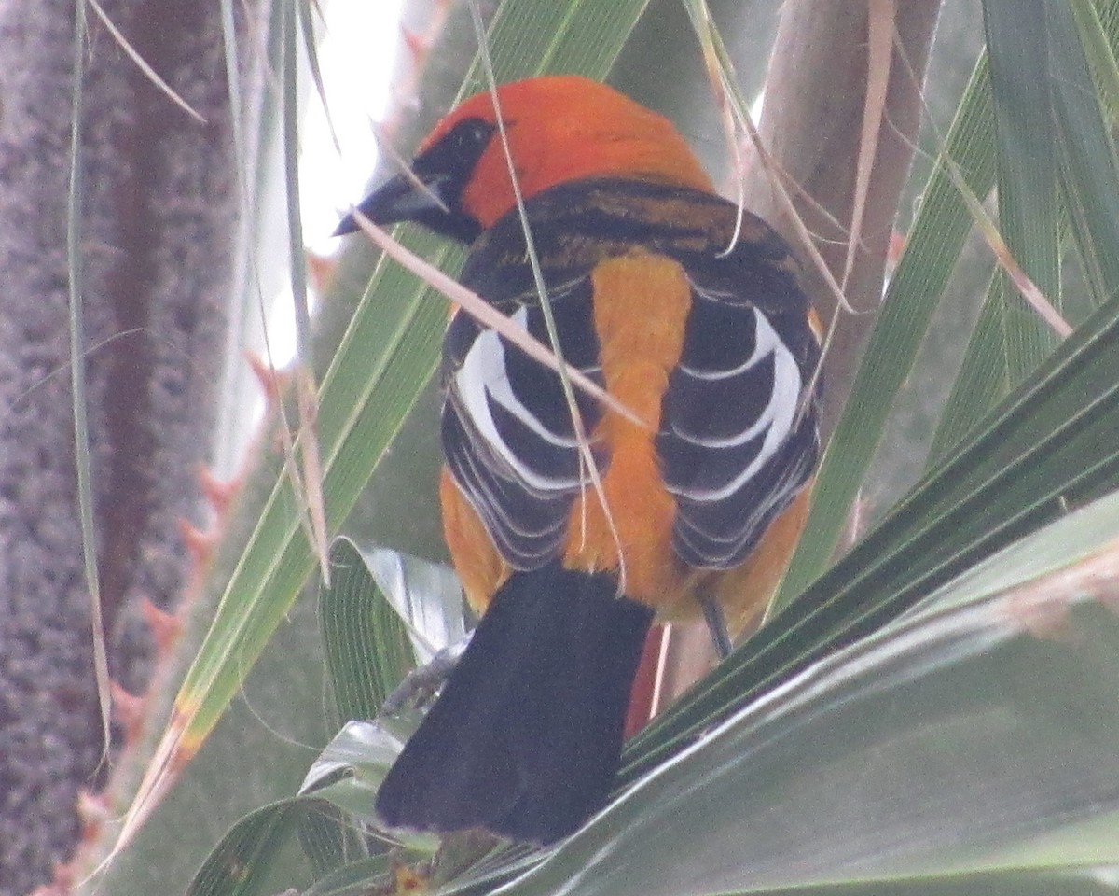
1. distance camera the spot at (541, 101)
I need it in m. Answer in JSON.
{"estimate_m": 0.691}
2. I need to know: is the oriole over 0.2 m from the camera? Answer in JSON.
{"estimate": true}
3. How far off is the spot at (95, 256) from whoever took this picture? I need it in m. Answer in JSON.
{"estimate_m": 0.551}
